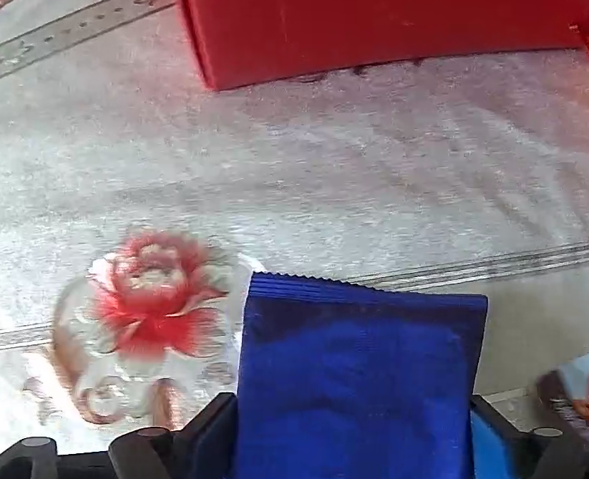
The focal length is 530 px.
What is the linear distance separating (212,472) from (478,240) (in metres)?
0.125

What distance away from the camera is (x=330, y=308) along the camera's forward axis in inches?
6.07

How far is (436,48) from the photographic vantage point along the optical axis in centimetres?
22.3

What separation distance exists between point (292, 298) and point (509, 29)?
0.522 feet

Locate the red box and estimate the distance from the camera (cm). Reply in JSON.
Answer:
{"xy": [427, 10], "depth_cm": 20.1}

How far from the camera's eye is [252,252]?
0.189 metres

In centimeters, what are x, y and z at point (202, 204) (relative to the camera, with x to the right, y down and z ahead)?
(-3.5, -1.3, 20.0)

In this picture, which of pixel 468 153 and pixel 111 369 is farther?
pixel 468 153

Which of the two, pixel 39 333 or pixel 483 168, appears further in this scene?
pixel 483 168

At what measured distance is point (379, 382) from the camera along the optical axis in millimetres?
138

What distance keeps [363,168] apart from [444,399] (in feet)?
0.325

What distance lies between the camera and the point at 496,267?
181 mm

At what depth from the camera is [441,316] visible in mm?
151

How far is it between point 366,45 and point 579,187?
0.349 feet

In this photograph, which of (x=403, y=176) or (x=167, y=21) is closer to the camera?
(x=403, y=176)

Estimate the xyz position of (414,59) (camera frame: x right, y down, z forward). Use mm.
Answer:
(52, -82, 229)

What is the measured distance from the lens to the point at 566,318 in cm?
17.0

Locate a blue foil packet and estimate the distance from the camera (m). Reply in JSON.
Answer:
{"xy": [356, 375], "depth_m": 0.140}

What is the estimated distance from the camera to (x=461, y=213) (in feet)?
0.629
